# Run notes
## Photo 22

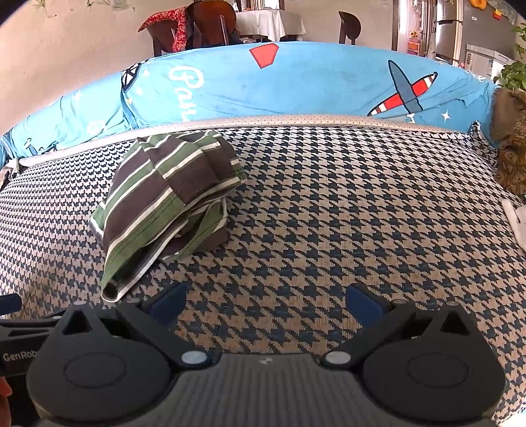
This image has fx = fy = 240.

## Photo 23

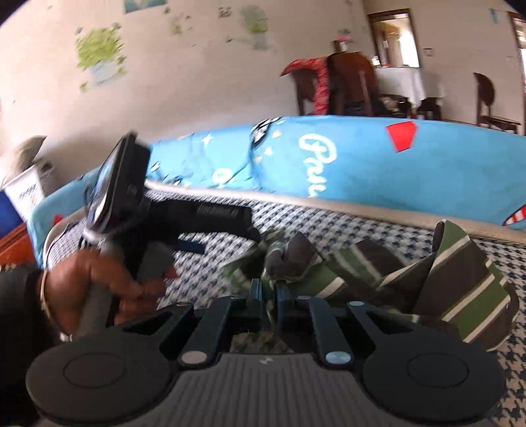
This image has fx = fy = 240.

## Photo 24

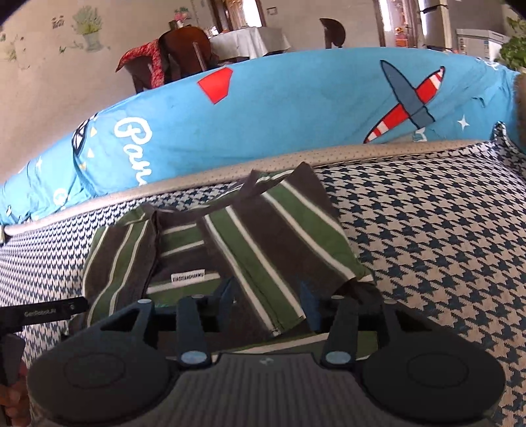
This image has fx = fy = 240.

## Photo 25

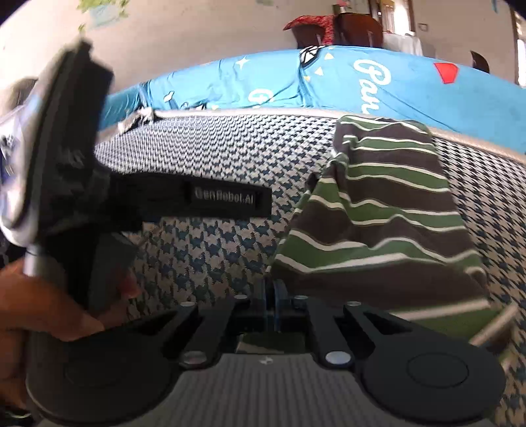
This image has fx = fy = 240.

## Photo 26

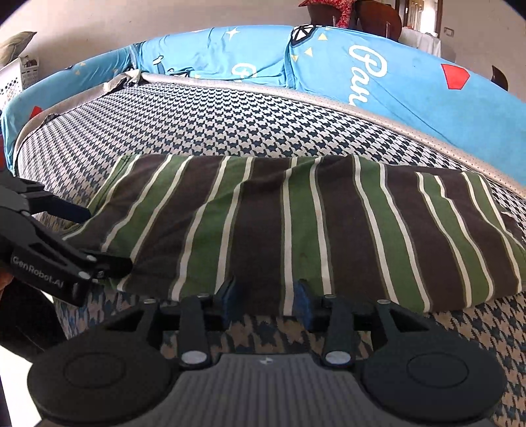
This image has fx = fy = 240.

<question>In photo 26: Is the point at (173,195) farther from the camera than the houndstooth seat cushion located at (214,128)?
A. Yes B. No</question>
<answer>B</answer>
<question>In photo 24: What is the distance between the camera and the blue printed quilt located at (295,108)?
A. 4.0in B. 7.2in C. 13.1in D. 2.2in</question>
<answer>C</answer>
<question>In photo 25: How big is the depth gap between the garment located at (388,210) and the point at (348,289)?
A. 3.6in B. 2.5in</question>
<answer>B</answer>
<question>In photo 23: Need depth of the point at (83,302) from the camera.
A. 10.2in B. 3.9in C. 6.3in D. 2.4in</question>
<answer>C</answer>
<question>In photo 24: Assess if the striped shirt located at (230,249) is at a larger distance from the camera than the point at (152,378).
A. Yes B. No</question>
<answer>A</answer>
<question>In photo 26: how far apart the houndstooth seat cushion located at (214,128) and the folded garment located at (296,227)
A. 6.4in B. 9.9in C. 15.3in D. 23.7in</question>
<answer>B</answer>
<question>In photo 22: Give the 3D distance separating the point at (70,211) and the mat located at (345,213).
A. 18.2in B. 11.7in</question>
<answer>A</answer>
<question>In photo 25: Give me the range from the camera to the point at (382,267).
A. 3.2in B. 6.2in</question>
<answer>B</answer>
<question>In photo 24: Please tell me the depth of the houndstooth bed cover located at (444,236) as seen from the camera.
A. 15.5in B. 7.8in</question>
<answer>B</answer>
